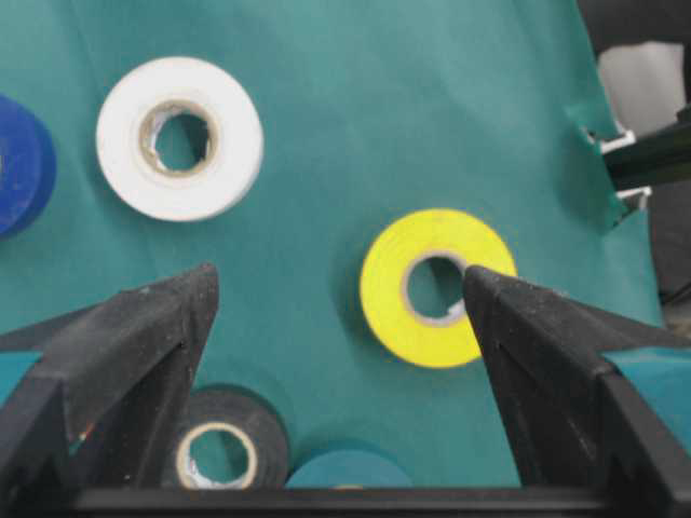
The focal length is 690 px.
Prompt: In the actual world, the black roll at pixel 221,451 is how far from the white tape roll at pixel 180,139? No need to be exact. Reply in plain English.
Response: roughly 156 millimeters

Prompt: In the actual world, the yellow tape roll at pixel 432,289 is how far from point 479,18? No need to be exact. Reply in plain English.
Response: roughly 139 millimeters

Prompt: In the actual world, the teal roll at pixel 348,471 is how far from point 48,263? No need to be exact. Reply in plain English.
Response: roughly 178 millimeters

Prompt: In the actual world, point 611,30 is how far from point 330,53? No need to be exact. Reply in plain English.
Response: roughly 143 millimeters

